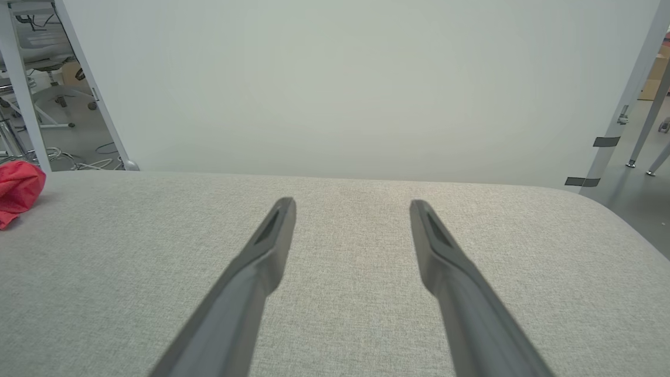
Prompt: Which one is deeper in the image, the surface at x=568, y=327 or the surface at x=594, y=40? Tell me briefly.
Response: The surface at x=594, y=40 is further away.

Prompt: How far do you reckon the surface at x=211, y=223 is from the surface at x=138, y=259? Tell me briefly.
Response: Best guess: 8.6 cm.

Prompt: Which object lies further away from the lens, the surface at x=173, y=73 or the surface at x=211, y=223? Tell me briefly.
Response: That would be the surface at x=173, y=73.

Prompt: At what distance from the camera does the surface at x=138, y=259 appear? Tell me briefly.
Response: 32.0 cm or so.

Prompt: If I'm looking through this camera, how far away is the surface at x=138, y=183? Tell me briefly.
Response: Around 48.0 cm.

